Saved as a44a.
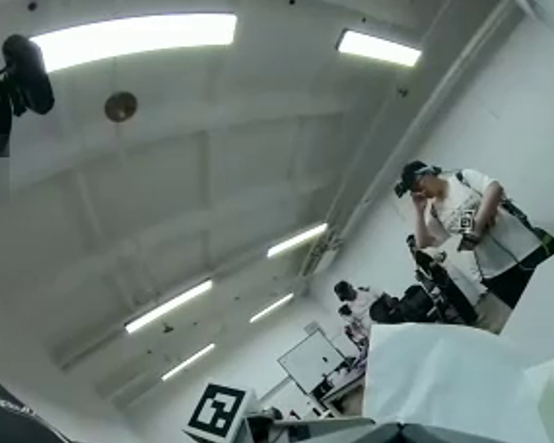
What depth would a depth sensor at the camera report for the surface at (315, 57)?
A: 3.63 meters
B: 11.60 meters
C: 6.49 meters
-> A: 3.63 meters
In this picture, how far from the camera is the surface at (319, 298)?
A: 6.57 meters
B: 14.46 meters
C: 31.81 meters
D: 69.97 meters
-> A: 6.57 meters
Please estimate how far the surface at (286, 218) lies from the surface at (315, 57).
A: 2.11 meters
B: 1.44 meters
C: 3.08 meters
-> C: 3.08 meters
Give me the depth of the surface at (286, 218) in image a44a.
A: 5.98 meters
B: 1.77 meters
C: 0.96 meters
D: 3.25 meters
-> A: 5.98 meters
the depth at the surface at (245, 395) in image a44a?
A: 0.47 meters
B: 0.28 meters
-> B: 0.28 meters
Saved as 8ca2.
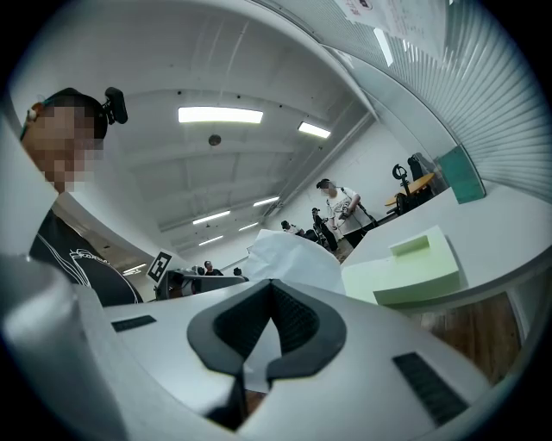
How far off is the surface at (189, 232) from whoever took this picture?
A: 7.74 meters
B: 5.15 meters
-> B: 5.15 meters
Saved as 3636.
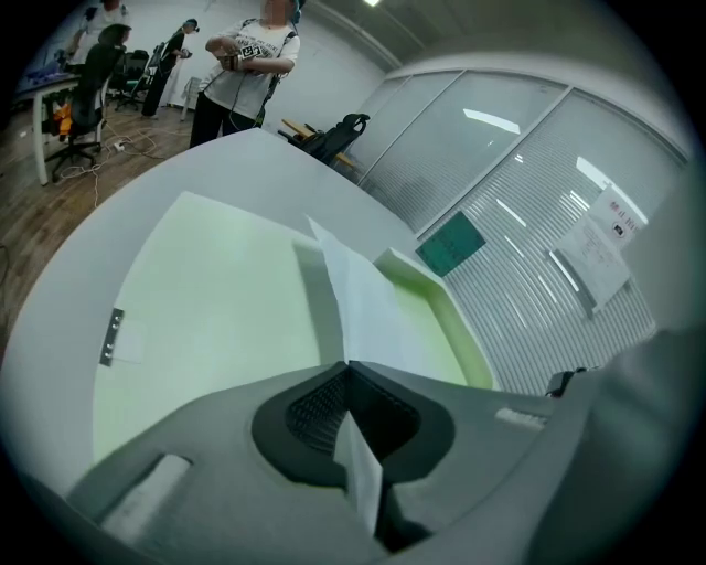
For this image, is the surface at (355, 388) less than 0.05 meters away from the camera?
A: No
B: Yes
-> A: No
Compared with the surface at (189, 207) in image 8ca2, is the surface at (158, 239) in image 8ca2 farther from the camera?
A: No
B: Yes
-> A: No
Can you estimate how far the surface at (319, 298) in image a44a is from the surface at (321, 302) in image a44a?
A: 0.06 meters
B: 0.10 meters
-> B: 0.10 meters
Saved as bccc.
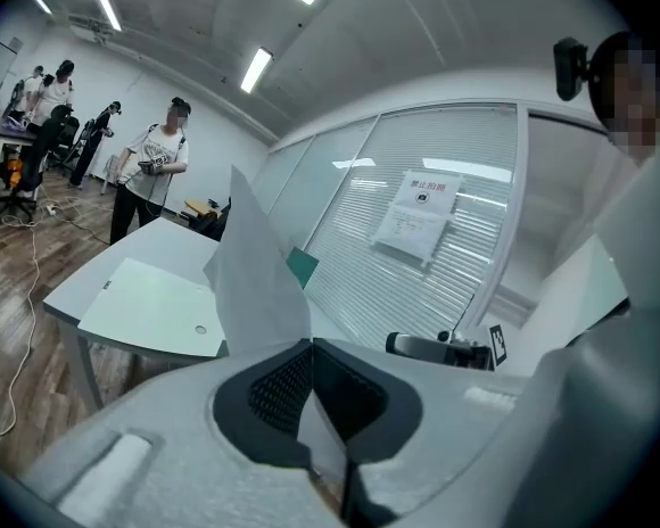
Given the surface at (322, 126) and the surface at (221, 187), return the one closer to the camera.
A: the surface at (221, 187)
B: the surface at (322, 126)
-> B: the surface at (322, 126)
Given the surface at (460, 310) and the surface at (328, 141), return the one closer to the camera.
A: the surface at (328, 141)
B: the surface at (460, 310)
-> B: the surface at (460, 310)
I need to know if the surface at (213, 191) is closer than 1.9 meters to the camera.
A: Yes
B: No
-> B: No
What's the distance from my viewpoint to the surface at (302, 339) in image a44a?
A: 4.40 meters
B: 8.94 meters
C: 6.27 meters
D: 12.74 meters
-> C: 6.27 meters
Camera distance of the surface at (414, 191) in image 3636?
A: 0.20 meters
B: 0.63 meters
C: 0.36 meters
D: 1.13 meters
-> D: 1.13 meters
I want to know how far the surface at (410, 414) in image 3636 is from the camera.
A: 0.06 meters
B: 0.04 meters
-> A: 0.06 meters
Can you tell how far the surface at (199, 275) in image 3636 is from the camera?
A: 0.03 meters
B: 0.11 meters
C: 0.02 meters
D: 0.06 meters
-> B: 0.11 meters
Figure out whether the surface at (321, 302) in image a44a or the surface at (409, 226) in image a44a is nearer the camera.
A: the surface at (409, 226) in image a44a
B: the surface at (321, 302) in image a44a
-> A: the surface at (409, 226) in image a44a
